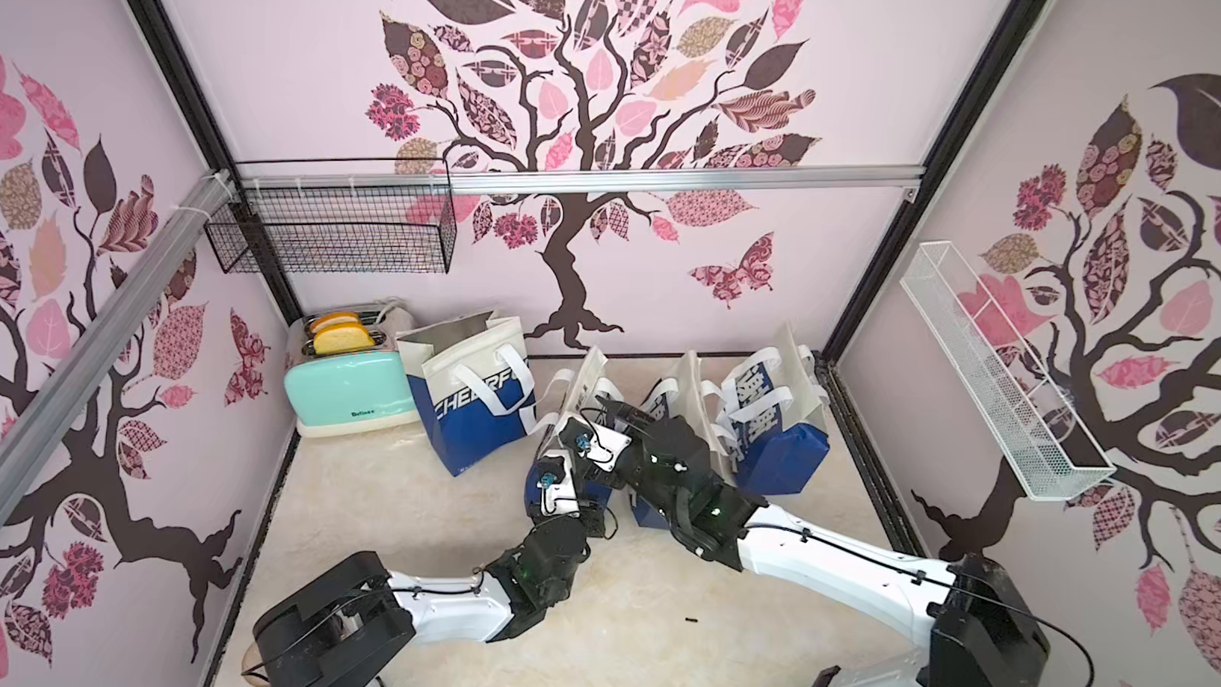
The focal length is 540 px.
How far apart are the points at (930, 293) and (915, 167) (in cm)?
22.0
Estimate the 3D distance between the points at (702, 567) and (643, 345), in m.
0.511
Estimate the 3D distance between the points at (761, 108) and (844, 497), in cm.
69.3
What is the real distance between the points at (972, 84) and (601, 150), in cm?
56.9
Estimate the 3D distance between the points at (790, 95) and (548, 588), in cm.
83.6
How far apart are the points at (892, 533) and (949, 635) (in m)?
0.641
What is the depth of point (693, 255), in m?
1.090
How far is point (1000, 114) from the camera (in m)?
0.824
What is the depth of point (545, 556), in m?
0.613
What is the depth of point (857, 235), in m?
1.056
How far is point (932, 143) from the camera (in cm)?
91.0
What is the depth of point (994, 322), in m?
0.823
